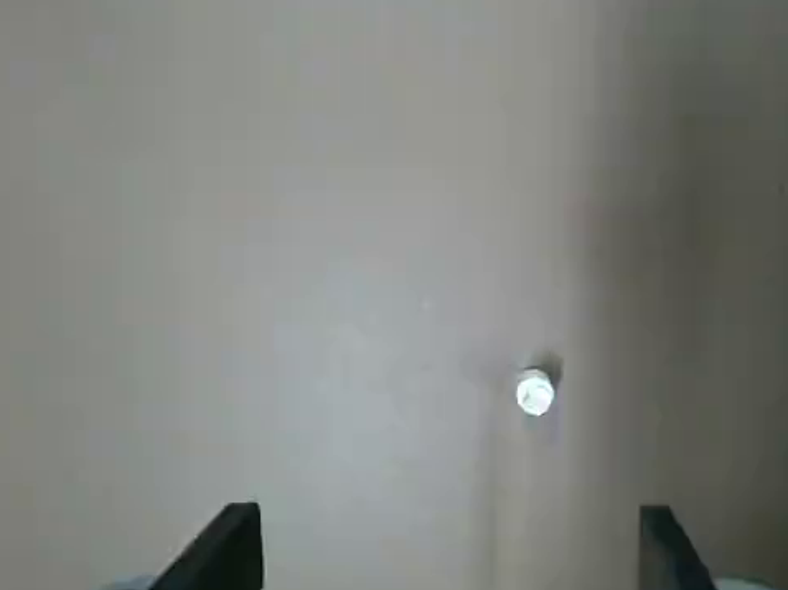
Forward distance along the gripper's pointing direction, fingertips to the vitamin box at (534, 391)?
(a) 857mm
(b) 404mm
(b) 404mm
Which way is the vitamin box at (534, 391) from the fingertips, left or right, and how far?
(a) left 43mm
(b) right 43mm
(b) right 43mm
